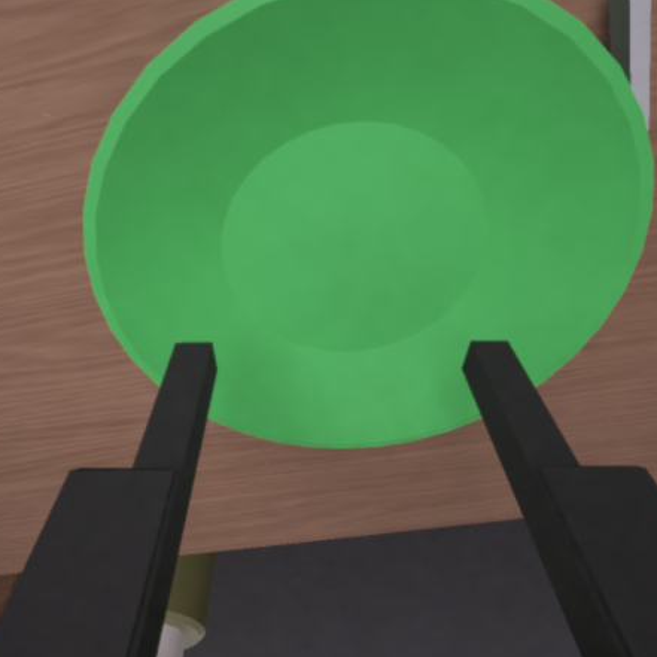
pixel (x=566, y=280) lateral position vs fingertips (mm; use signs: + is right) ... +72
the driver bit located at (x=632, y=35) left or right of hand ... right
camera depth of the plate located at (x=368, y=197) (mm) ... 122
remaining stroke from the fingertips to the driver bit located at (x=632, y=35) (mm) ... 37
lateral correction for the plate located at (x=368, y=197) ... right
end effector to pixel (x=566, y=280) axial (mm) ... 25
